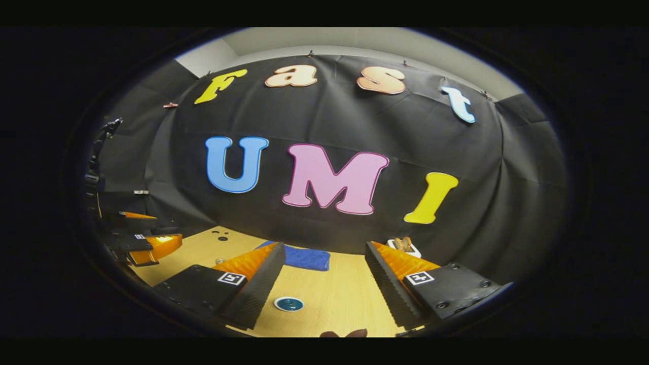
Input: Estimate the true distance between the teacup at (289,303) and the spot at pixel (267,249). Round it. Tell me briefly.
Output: Roughly 46 cm in a straight line.
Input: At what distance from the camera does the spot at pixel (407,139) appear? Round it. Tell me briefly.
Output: 60 cm from the camera.
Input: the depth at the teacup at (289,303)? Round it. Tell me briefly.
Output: Roughly 39 cm from the viewpoint.
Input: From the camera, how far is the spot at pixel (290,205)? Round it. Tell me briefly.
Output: It's 69 cm away.
